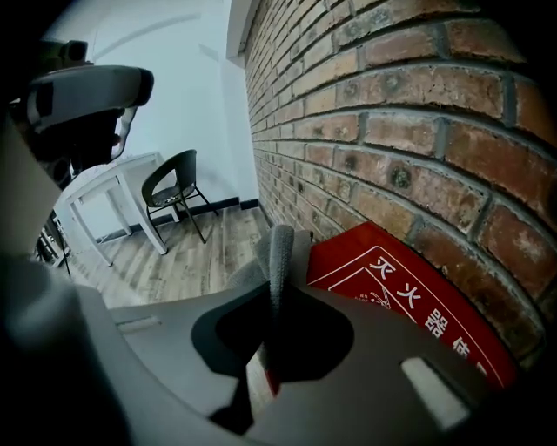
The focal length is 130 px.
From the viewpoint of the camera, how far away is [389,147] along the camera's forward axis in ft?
0.44

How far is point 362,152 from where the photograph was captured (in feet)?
0.59

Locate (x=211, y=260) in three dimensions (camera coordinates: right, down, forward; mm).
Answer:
(-463, 288, 819)

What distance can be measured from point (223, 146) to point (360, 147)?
1.24m

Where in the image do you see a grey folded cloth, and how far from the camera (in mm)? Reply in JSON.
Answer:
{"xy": [278, 253], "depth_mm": 103}

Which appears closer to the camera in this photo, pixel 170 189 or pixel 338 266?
pixel 338 266

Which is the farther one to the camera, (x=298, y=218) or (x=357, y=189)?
(x=298, y=218)

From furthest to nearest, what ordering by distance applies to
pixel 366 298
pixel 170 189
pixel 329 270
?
1. pixel 170 189
2. pixel 329 270
3. pixel 366 298

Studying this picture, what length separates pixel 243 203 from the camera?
133.9 centimetres

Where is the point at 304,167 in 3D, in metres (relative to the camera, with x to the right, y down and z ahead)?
(0.075, -0.149, 0.369)

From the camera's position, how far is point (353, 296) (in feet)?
0.31

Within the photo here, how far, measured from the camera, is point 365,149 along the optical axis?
17.1cm

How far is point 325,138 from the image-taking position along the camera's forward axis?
0.821 feet

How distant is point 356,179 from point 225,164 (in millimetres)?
1251

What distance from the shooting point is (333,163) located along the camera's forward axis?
9.88 inches

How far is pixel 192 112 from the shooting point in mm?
845

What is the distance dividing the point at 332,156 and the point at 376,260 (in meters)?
0.22

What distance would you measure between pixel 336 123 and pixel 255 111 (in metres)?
0.77
